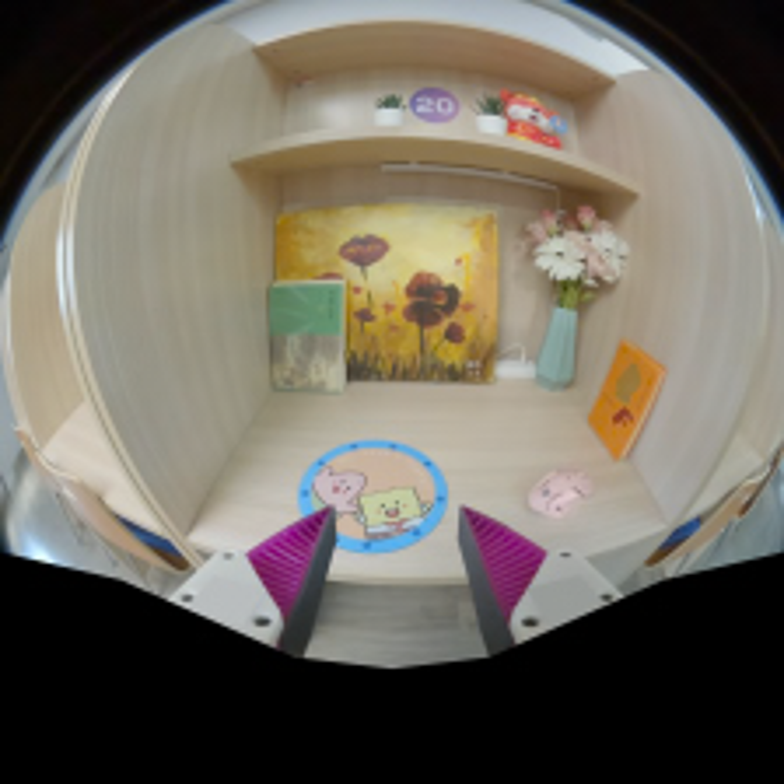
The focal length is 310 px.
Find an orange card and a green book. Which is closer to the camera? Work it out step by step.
Orange card: at (628, 397), depth ≈ 42.5 cm
Green book: at (306, 337), depth ≈ 63.1 cm
Comparison: 42.5 < 63.1
Closer to the camera: orange card
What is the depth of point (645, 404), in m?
0.38
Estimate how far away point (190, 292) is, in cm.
34.7
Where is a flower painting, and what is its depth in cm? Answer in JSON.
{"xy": [393, 295], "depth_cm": 63.4}
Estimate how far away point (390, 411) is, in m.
0.60
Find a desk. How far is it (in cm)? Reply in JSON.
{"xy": [491, 470], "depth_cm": 45.7}
